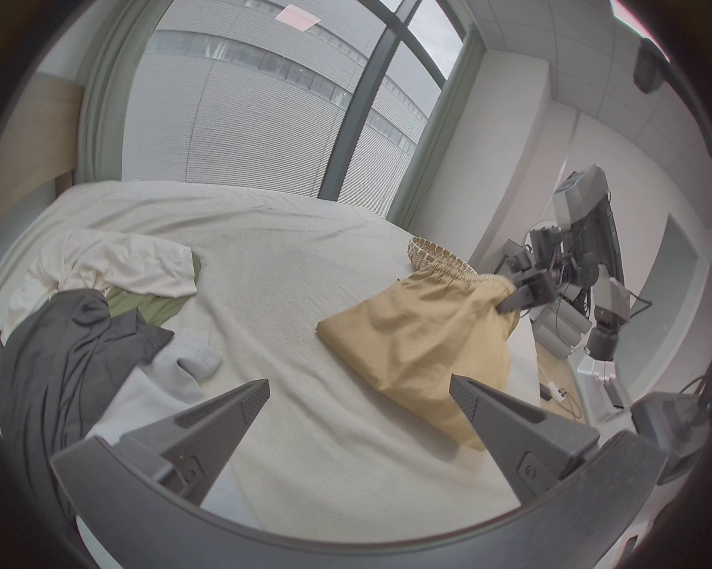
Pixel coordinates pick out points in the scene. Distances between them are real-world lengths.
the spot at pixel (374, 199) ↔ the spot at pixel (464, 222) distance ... 94 centimeters
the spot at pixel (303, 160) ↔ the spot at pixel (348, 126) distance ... 42 centimeters
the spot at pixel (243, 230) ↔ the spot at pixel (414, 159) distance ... 173 centimeters
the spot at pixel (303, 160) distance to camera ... 117 centimeters
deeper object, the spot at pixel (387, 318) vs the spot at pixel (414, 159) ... the spot at pixel (414, 159)
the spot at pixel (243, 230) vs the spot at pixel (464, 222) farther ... the spot at pixel (464, 222)
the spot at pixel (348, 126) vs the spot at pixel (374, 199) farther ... the spot at pixel (374, 199)
